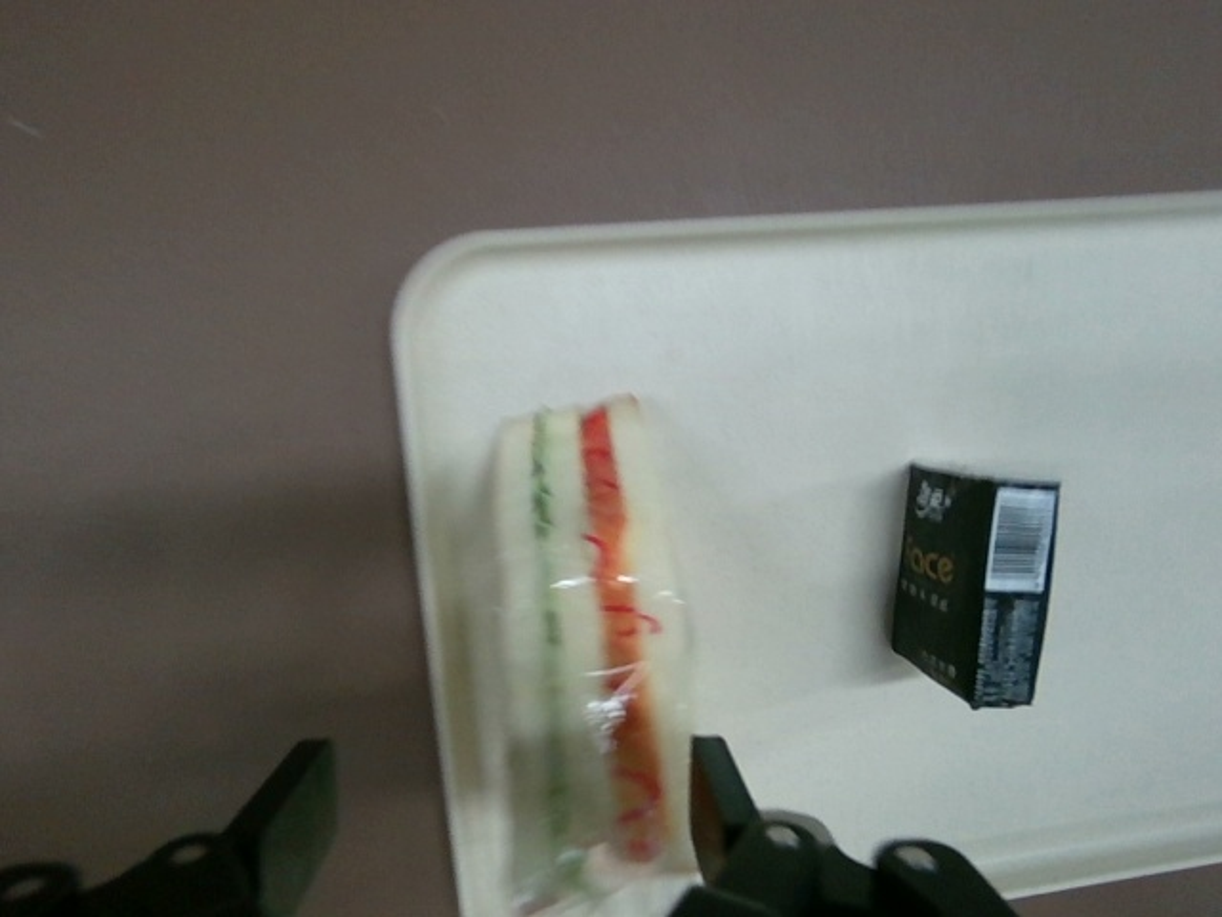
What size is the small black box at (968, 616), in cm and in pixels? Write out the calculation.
True size ≈ 6.9 cm
Endpoints: (959, 696), (986, 478)
Size in the image = √((986 − 959)² + (696 − 478)²) = 220 px
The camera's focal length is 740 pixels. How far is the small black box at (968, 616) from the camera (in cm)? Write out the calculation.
Distance = focal length × true size / size in the image = 740 × 6.9 / 220 = 23.2 cm
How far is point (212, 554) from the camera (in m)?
0.255
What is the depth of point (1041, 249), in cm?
28.2
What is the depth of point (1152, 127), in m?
0.284
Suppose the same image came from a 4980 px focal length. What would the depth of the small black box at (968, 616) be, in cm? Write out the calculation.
Distance = focal length × true size / size in the image = 4980 × 6.9 / 220 = 156.2 cm
